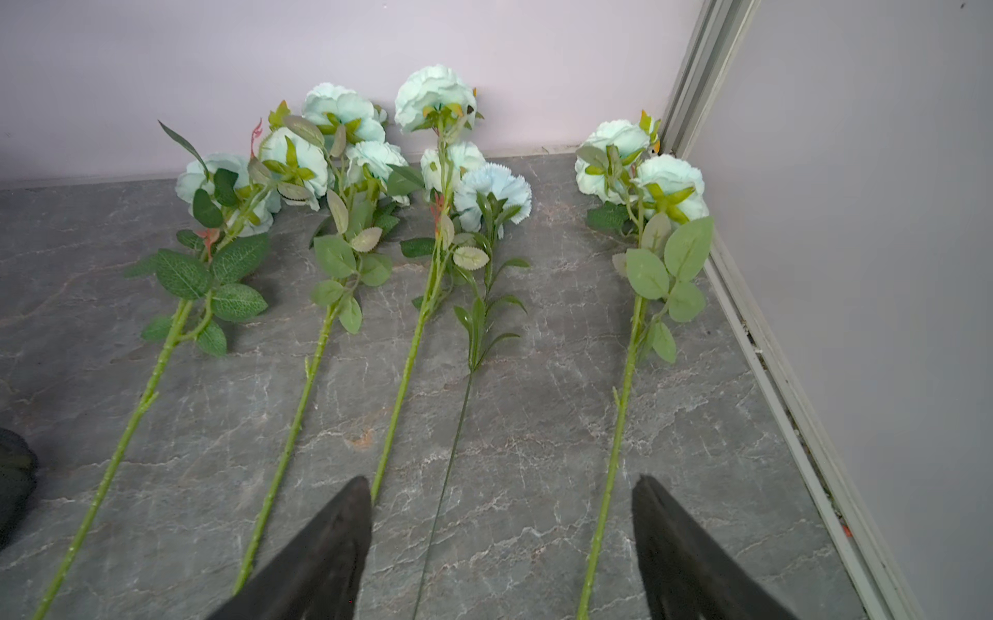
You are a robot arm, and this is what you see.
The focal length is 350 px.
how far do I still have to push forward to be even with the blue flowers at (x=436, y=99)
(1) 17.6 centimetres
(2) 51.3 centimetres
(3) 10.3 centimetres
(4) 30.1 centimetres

(4)

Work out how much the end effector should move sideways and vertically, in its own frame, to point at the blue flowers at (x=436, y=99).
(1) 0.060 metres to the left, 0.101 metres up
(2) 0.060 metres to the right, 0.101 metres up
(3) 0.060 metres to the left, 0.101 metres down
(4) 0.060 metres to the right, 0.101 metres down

(1)

